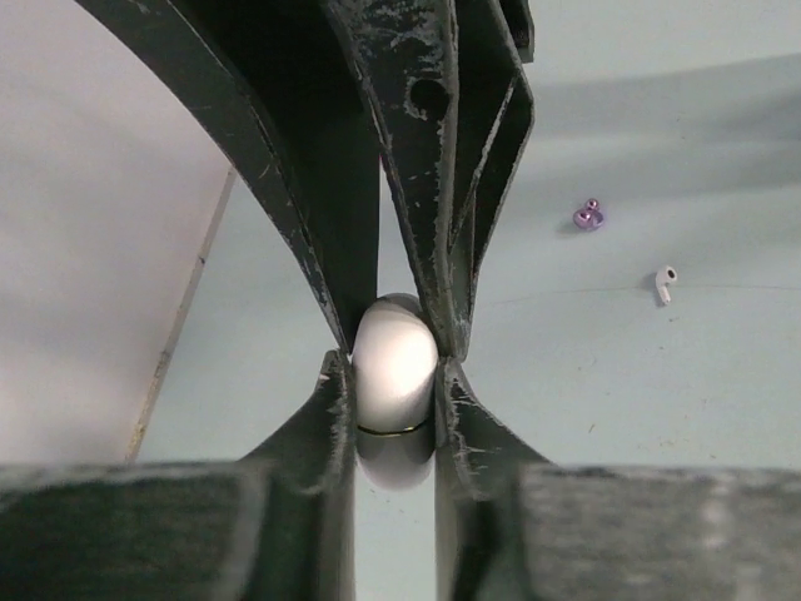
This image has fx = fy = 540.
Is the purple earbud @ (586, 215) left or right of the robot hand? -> Right.
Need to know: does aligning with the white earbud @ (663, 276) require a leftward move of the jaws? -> No.
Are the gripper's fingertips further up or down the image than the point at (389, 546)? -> Up.
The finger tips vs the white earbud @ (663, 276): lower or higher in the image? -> Lower.
